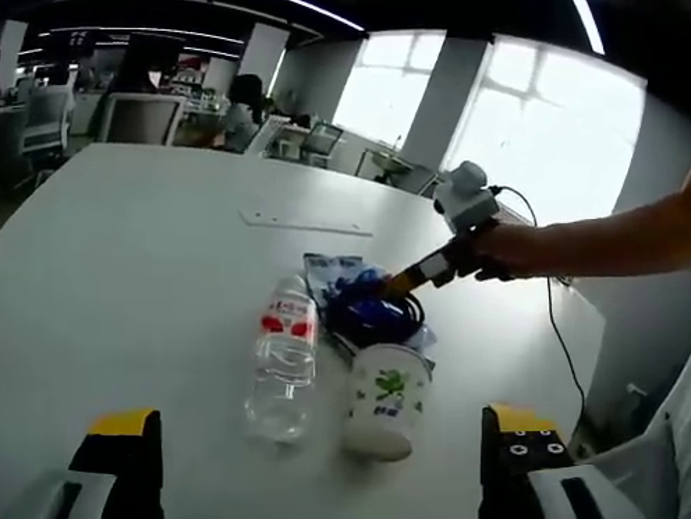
Question: From the camera's point of view, which is nearer: the paper cup located at 383,396 or the white table located at 105,272?
Answer: paper cup

Question: Range to the power strip located at 304,223? (Unit: meters)
Answer: 0.59

Question: How far back from the lens is the point at 467,169? (Unit: meters)
Answer: 0.33

Question: Estimate, in the real 3D scene, the distance from the point at 472,254 to the power strip located at 304,223. (Unit: meters)
Answer: 0.36

Question: Which is nearer to the camera, would you say: the point at 413,73 or the point at 167,297?
Answer: point at 167,297

Question: Report the depth value at the point at 268,69. (Unit: meters)
Answer: 4.89

